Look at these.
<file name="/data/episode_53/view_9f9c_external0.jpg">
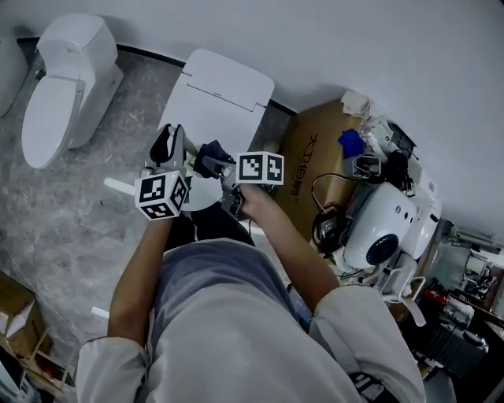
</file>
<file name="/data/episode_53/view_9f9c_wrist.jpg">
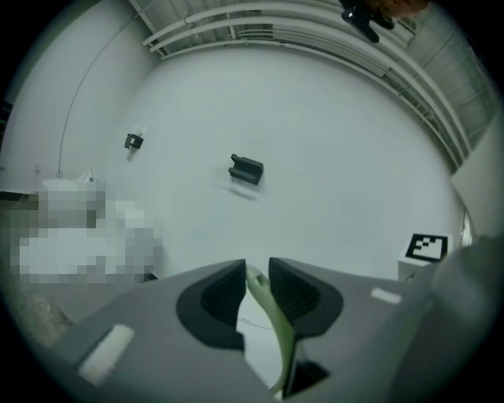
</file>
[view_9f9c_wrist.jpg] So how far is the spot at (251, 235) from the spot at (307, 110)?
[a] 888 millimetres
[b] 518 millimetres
[a] 888 millimetres

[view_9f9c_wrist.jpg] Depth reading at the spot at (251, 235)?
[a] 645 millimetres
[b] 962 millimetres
[a] 645 millimetres

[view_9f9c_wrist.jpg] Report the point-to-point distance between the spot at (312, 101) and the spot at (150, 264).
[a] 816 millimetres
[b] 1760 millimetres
[b] 1760 millimetres

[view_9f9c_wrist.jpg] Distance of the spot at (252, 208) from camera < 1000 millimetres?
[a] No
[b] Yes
[b] Yes

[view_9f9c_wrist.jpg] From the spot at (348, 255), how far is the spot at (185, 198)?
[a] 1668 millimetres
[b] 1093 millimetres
[b] 1093 millimetres

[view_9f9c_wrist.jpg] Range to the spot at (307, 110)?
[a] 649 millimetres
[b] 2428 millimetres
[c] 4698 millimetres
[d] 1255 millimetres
[a] 649 millimetres

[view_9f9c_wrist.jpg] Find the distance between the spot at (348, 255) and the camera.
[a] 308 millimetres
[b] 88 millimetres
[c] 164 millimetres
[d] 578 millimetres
[d] 578 millimetres

